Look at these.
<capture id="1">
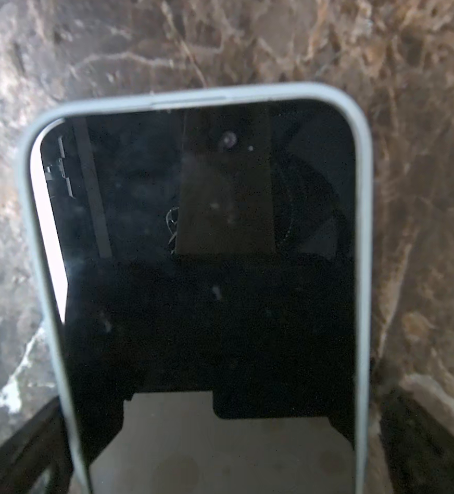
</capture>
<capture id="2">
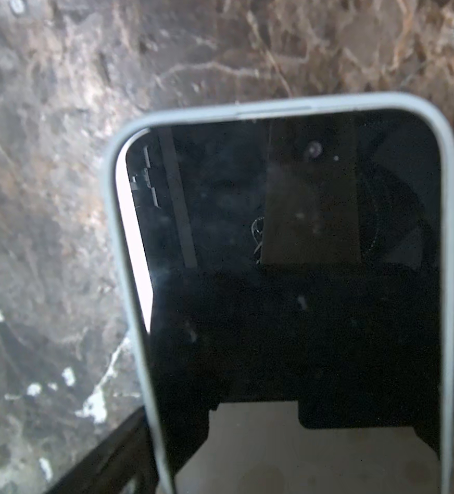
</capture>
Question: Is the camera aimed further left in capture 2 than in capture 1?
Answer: Yes.

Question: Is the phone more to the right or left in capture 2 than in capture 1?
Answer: Right.

